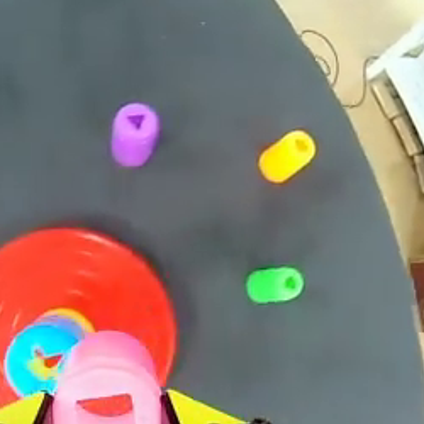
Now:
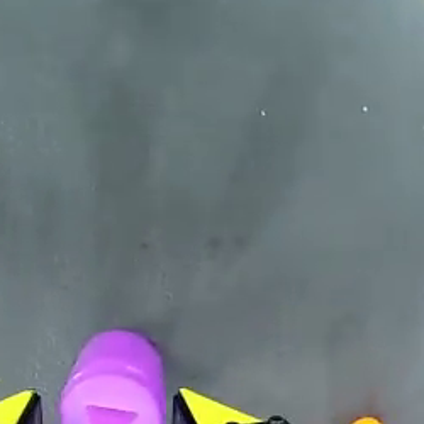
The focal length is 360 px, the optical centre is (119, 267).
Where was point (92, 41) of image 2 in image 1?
[78, 29]
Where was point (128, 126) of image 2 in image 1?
[106, 56]
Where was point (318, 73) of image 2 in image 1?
[179, 18]
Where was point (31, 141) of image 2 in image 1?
[66, 70]
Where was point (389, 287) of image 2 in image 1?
[245, 87]
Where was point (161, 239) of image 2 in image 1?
[134, 90]
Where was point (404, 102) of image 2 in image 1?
[226, 16]
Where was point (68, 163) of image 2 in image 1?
[86, 74]
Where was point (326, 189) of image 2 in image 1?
[196, 58]
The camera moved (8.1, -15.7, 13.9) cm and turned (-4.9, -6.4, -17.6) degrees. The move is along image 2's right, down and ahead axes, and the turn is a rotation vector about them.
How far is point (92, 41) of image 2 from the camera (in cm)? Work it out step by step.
Match in image 1: (78, 29)
Lens distortion: too large to triangulate
Depth ≈ 13.8 cm
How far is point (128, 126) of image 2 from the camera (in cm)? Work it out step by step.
Match in image 1: (106, 56)
Lens distortion: too large to triangulate
Depth ≈ 13.8 cm
